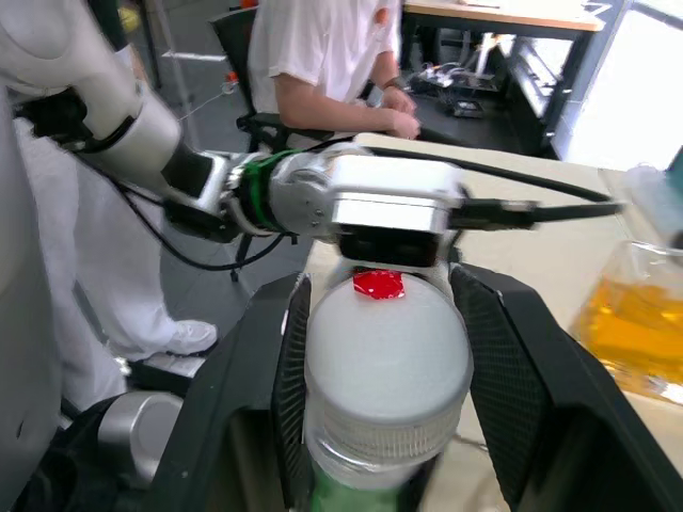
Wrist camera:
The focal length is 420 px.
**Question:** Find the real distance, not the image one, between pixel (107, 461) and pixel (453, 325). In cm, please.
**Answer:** My estimate is 45.0 centimeters.

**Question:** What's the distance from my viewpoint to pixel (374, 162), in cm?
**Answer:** 13.3 centimeters from the camera.

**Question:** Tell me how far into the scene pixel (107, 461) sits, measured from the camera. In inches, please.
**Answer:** Depth: 16.1 inches.

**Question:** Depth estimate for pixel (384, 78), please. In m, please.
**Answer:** It's about 1.069 meters away.

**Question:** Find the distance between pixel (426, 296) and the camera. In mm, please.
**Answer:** Roughly 95 millimeters.

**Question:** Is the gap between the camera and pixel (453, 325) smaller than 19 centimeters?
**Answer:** Yes

